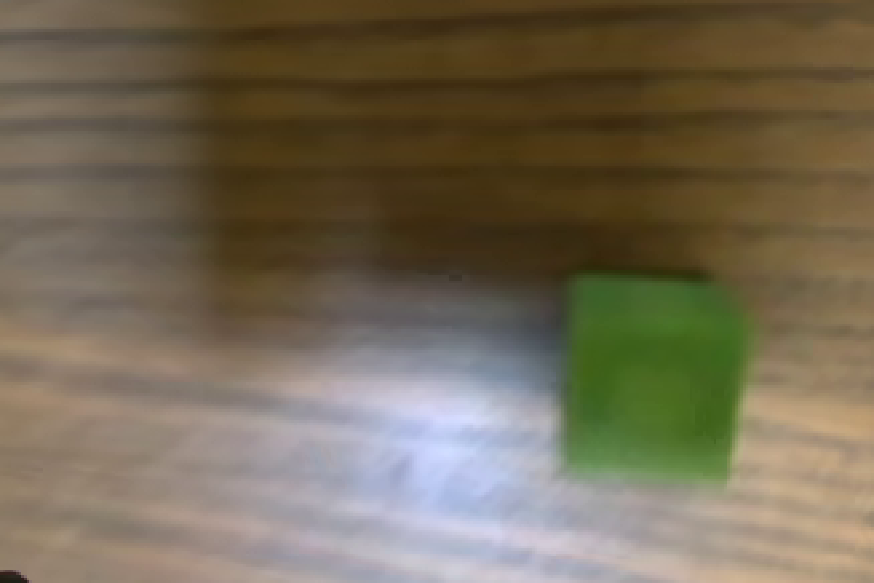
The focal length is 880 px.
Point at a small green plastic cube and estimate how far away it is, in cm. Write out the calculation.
Position in the image: (664, 340)
Endpoints: (653, 473), (663, 278)
Size in pixels = sqrt((663 - 653)^2 + (473 - 278)^2) = 195 px
Physical size: about 3.2 cm
Depth = focal length * physical size / size in pixels = 880 * 3.2 / 195 = 14.4 cm
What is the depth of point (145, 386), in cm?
17.2
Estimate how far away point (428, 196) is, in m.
0.158
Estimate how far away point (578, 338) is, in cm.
13.8
